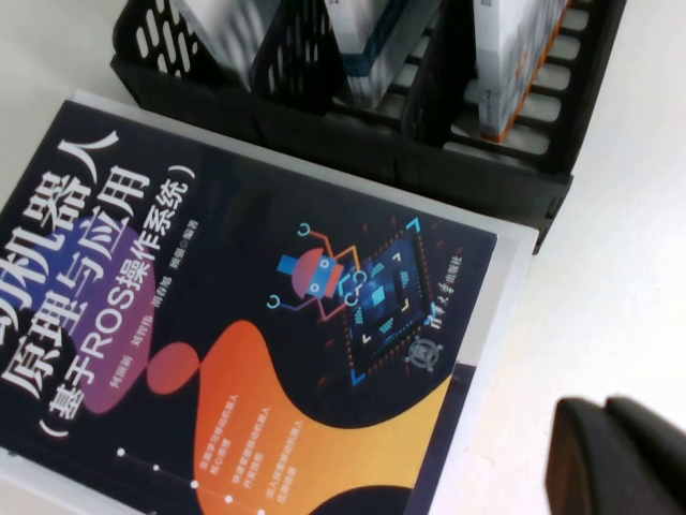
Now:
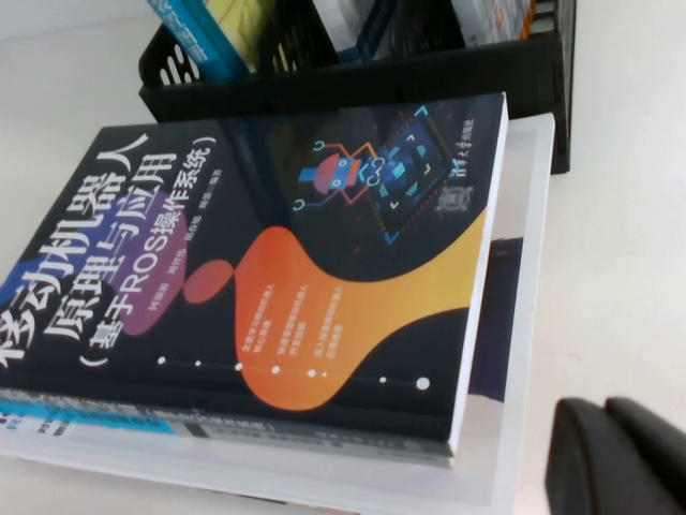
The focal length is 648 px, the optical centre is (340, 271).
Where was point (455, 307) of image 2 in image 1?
[400, 484]
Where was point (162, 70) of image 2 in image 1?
[139, 30]
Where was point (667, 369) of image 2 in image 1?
hidden
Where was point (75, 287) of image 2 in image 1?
[34, 327]
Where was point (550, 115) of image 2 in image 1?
[536, 232]
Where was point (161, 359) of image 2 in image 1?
[120, 451]
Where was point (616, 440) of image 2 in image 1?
on the gripper
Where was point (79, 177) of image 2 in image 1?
[38, 169]
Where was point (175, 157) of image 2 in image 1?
[147, 182]
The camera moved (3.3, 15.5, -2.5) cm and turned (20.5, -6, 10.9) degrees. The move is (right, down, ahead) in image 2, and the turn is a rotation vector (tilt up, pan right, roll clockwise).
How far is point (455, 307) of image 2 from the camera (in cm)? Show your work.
Same point in image 1: (400, 484)
Lens distortion: small
Corrected for the turn = (400, 484) rotated by (-20.5, 6, -10.9) degrees = (565, 769)
Parallax in y = 769 − 307 = 462 px
Pixels from centre = 769 − 271 = 498 px
Depth = (focal length × move down − pixels from centre × move ahead) ÷ parallax = (648 × 15.5 − 498 × (-2.5)) ÷ 462 = (10044 − (-1245)) ÷ 462 = 11289 ÷ 462 = 24.4 cm
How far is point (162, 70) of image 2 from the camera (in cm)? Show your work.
Same point in image 1: (139, 30)
Lens distortion: small
Corrected for the turn = (139, 30) rotated by (-20.5, 6, -10.9) degrees = (203, 306)
Parallax in y = 306 − 70 = 236 px
Pixels from centre = 306 − 271 = 35 px
Depth = (focal length × move down − pixels from centre × move ahead) ÷ parallax = (648 × 15.5 − 35 × (-2.5)) ÷ 236 = (10044 − (-87.5)) ÷ 236 = 10131.5 ÷ 236 = 42.9 cm
